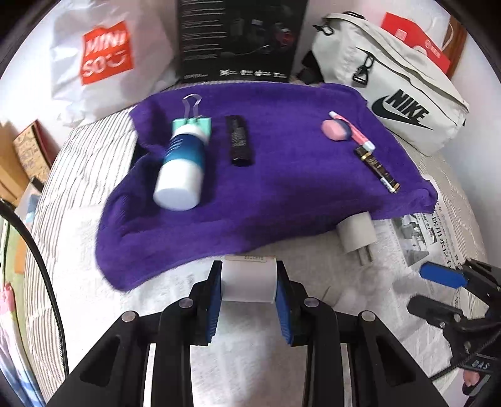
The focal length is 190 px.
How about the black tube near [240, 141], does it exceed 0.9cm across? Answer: Yep
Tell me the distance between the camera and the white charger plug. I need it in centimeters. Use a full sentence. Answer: From the viewpoint of this photo, the white charger plug is 14cm away.
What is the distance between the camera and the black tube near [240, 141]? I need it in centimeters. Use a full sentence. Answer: The camera sees the black tube near [240, 141] at a depth of 19cm.
